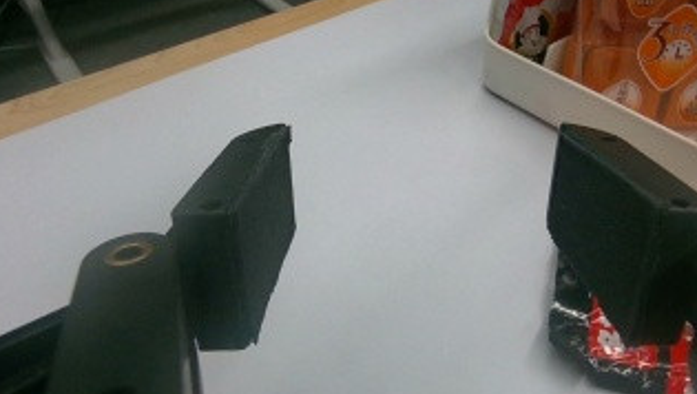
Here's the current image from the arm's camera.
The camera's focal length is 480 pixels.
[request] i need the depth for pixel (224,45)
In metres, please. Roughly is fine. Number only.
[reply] 0.47
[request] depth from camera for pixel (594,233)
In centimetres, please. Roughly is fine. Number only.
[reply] 9
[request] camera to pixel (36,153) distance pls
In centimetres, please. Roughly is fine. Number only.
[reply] 35
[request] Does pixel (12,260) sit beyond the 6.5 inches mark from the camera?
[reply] yep
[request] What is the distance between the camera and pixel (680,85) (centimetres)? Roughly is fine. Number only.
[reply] 33
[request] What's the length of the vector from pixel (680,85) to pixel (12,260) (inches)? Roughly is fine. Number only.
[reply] 18
